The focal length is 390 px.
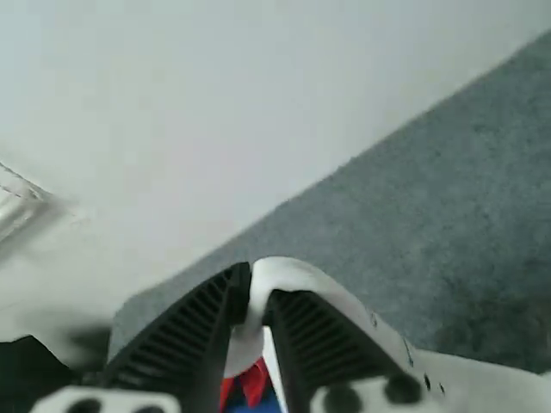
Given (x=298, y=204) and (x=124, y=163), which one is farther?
(x=298, y=204)

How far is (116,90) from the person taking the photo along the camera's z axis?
19.51 inches

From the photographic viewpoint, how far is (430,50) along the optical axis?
53.6 centimetres

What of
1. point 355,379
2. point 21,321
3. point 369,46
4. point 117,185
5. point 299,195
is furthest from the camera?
point 21,321

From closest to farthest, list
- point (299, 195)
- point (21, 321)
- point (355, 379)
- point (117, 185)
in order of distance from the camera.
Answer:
point (355, 379), point (117, 185), point (299, 195), point (21, 321)

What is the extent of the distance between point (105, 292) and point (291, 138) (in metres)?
0.430

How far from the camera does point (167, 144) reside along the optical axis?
1.806 ft

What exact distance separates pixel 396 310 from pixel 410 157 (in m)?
0.227

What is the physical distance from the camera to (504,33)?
1.765 feet

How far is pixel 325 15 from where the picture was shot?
487 mm

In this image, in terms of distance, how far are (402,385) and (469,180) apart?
44.2 cm

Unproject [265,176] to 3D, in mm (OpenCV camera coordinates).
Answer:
(-13, -48, 610)

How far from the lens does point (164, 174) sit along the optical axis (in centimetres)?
57.7

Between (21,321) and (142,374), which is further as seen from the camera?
(21,321)

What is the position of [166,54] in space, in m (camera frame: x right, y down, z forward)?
(-0.132, -0.188, 0.481)

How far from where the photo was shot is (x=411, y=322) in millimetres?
394

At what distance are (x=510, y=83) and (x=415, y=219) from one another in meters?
0.237

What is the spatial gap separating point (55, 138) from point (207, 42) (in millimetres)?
237

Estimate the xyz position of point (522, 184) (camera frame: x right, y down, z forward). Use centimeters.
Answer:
(26.7, -2.4, 41.9)

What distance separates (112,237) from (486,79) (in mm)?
610

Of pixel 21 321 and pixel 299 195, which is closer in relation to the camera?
pixel 299 195

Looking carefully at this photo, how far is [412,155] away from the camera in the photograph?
54.0 centimetres

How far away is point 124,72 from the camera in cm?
48.5
